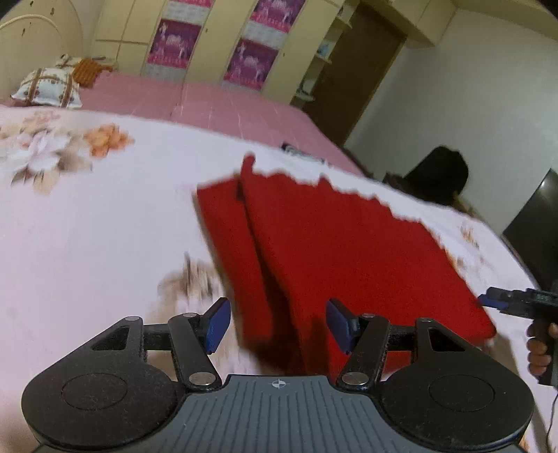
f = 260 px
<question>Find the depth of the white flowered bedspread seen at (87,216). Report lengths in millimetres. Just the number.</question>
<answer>175</answer>
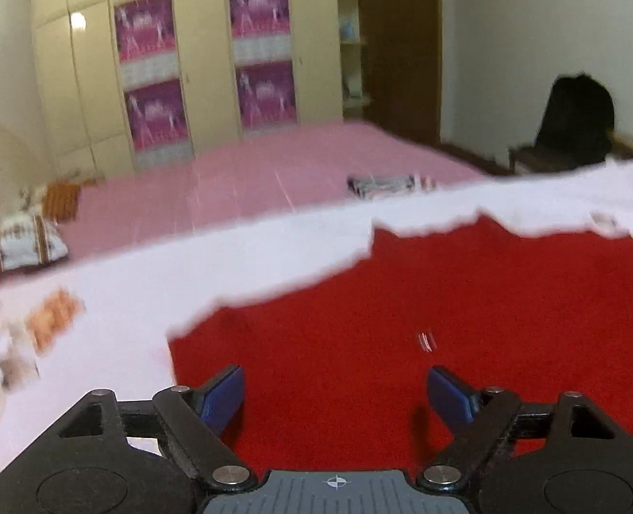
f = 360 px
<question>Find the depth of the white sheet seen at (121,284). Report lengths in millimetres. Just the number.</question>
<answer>297</answer>
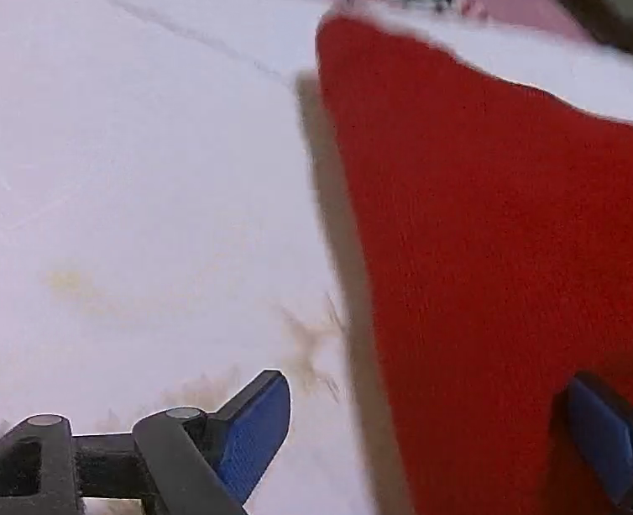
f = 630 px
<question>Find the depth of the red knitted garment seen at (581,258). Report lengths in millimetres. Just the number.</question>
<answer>162</answer>
